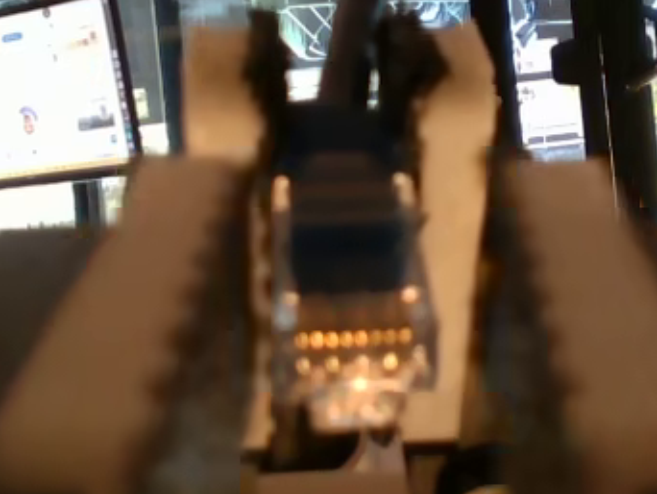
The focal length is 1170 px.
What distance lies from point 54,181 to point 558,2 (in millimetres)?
1322

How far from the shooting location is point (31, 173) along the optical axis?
201.8cm

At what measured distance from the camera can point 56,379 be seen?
7.7cm

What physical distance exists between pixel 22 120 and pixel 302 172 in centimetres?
197.3

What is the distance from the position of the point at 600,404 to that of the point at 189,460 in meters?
0.027

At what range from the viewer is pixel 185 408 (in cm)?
7.8

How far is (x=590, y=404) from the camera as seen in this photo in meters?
0.073

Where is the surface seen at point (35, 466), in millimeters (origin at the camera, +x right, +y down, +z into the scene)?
(-17, 13, 71)

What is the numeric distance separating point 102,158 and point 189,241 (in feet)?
6.242

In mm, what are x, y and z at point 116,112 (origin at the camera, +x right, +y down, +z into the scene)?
(-347, -221, 1927)

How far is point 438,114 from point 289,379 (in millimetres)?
34

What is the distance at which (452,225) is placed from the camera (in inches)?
4.84

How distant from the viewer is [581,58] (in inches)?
94.06

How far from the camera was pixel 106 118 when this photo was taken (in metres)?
1.939

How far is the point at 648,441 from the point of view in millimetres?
71

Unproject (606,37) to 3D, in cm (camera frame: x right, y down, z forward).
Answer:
(56.8, -42.8, 235.3)

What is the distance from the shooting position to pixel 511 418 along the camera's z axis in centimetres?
8.8
